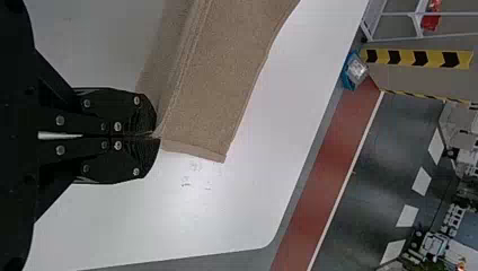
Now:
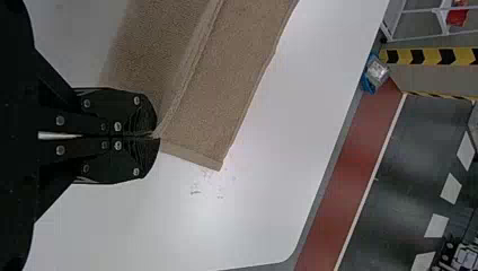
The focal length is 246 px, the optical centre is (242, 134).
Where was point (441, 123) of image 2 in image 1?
[414, 120]
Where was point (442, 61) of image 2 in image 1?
[416, 62]
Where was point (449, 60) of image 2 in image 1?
[422, 61]
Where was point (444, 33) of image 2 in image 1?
[419, 36]
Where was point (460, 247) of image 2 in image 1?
[427, 235]
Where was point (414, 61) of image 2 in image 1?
[391, 61]
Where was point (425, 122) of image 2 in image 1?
[400, 119]
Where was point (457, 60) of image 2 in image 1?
[429, 62]
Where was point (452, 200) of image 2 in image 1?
[422, 192]
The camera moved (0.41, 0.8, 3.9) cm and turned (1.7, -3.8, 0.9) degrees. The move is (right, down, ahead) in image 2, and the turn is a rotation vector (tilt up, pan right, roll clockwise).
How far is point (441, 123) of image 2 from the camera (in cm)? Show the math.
Same point in image 1: (414, 120)
Lens distortion: small
Without the rotation = (414, 120) rotated by (-1.7, 3.8, -0.9) degrees = (439, 124)
Shift in x = 439 − 441 = -2 px, too small to triangulate
Depth by eye ≈ 384.4 cm
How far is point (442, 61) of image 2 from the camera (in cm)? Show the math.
Same point in image 1: (416, 62)
Lens distortion: small
Without the rotation = (416, 62) rotated by (-1.7, 3.8, -0.9) degrees = (439, 63)
Shift in x = 439 − 442 = -3 px, too small to triangulate
Depth by eye ≈ 184.0 cm
